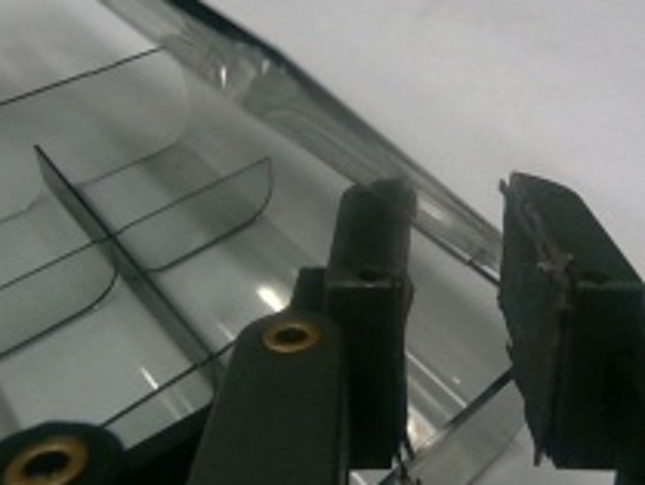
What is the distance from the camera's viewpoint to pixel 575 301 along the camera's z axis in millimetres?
71

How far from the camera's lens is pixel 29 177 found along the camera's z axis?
25.1cm

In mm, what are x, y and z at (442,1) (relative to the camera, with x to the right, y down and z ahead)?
(70, -140, 378)

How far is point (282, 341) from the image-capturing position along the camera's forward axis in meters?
0.071

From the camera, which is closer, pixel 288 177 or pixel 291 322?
pixel 291 322

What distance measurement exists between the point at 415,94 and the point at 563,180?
0.276 ft

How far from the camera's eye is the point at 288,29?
1.170 ft

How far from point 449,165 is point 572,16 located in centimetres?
16.0

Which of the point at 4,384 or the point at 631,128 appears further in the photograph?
the point at 631,128

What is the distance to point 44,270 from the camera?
0.665 ft

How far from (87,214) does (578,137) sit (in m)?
0.199

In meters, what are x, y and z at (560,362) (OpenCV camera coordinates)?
(0.027, 0.014, 0.076)

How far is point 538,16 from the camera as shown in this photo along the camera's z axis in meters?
0.363

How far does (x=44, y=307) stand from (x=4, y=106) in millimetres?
69

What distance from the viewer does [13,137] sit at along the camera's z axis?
9.33 inches

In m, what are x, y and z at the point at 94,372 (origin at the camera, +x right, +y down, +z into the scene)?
(-0.066, 0.037, 0.205)

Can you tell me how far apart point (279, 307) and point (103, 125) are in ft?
0.327

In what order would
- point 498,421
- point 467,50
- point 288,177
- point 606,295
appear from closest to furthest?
point 606,295
point 498,421
point 288,177
point 467,50

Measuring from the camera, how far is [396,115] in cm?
29.8

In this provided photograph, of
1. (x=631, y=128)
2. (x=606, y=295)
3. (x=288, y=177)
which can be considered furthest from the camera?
(x=631, y=128)

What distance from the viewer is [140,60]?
0.814ft

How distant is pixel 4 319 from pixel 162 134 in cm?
10.1
